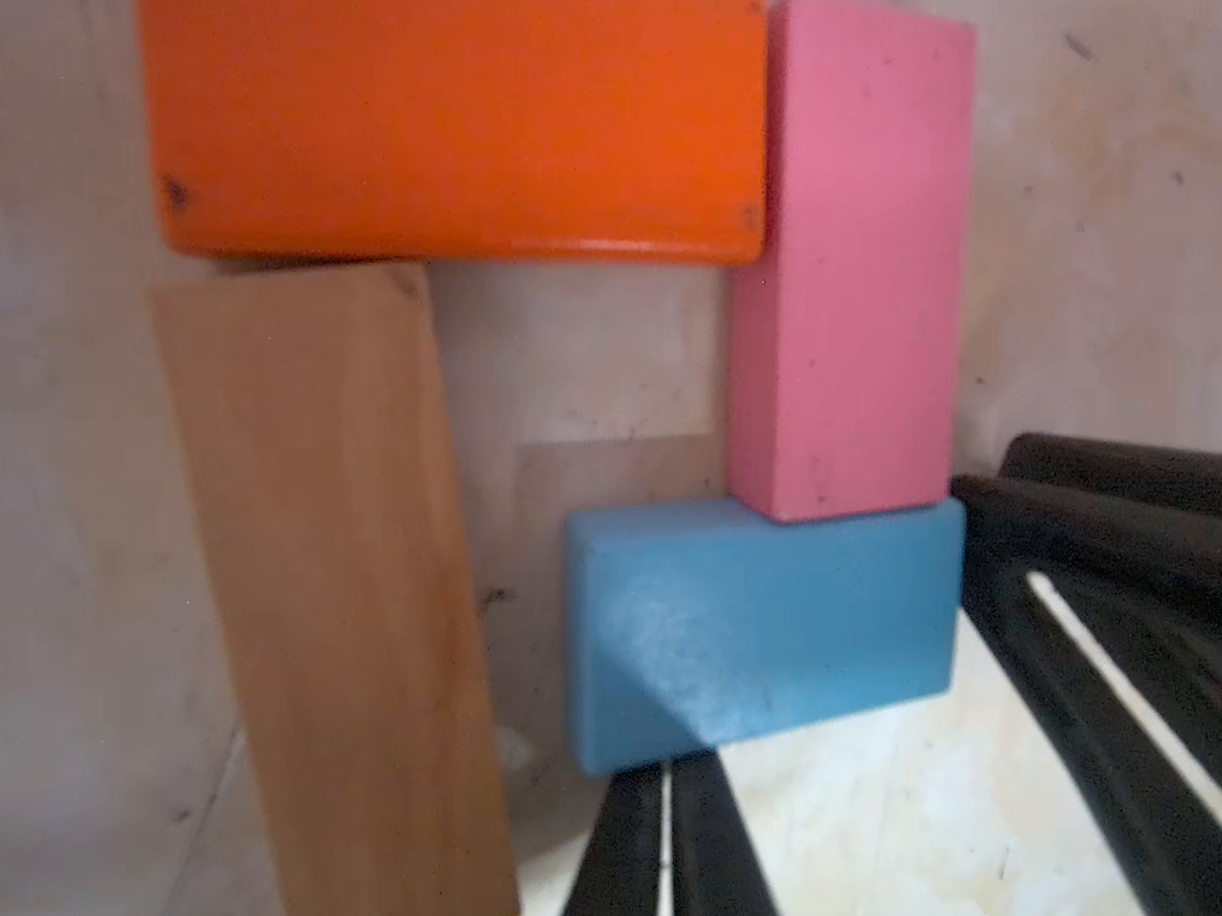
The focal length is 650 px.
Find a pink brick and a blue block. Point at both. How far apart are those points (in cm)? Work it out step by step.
Pink brick: pixel (847, 303), depth ≈ 8.3 cm
Blue block: pixel (744, 624), depth ≈ 8.3 cm
Difference across the image ≈ 4.1 cm
Depth difference = 8.3 - 8.3 = 0.0 cm
Distance = √(difference across the image² + depth difference²) = √(4.1² + 0.0²) = 4.1 cm
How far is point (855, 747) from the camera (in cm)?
11.3
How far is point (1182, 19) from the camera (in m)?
0.118
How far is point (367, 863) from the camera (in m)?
0.072
